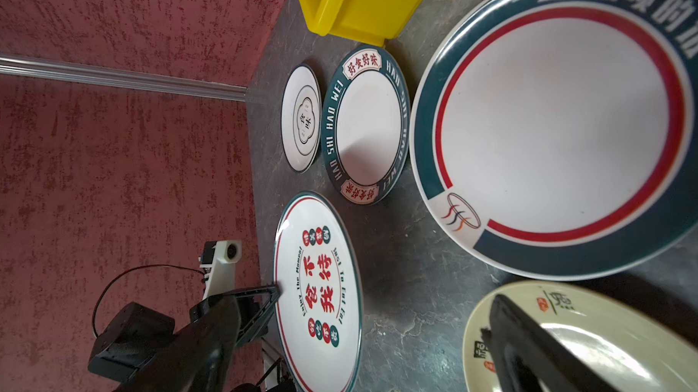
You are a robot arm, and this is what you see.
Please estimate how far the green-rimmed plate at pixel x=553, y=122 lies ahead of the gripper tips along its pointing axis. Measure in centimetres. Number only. 9.4
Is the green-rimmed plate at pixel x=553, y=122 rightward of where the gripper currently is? yes
